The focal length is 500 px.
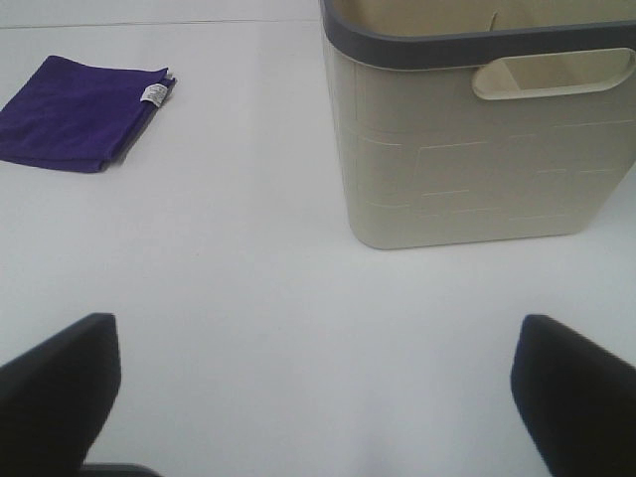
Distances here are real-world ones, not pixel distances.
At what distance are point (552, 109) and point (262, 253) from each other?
0.256 metres

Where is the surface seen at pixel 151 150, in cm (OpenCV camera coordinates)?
(-17.9, -7.6, 53.5)

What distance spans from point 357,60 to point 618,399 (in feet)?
0.792

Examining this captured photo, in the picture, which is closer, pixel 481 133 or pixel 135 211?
pixel 481 133

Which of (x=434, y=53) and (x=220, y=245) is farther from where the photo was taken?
(x=220, y=245)

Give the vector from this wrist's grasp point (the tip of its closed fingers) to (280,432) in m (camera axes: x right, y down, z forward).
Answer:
(-0.026, 0.116, 0.227)

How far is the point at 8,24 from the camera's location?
2.319 ft

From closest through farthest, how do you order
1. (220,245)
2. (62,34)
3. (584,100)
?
(584,100) < (220,245) < (62,34)

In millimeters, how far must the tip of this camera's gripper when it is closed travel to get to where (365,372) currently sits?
270

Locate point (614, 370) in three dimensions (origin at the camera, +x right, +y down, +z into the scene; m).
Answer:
(0.054, 0.027, 0.091)

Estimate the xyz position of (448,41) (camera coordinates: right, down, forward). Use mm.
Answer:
(71, -98, 272)

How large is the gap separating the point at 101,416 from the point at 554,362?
98mm

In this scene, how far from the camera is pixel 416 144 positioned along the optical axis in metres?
0.336

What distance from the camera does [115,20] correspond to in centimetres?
71.0

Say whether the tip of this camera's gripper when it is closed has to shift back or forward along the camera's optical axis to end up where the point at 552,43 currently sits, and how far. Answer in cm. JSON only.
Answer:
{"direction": "forward", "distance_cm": 15.9}

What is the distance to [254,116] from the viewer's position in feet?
1.874

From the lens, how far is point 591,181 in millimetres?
390

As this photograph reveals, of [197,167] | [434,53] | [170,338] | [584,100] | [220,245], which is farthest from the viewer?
[197,167]

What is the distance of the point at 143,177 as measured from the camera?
510 millimetres

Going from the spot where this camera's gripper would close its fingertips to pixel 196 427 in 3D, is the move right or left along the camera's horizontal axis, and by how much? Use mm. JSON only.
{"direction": "left", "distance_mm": 86}

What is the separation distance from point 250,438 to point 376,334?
0.396 feet

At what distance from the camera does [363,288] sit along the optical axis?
421 millimetres

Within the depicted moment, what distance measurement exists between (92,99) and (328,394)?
43.8 centimetres

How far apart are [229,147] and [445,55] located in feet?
1.013

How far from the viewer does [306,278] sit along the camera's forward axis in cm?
42.8

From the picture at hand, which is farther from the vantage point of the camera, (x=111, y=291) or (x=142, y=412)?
(x=111, y=291)

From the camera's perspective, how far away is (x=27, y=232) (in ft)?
1.526
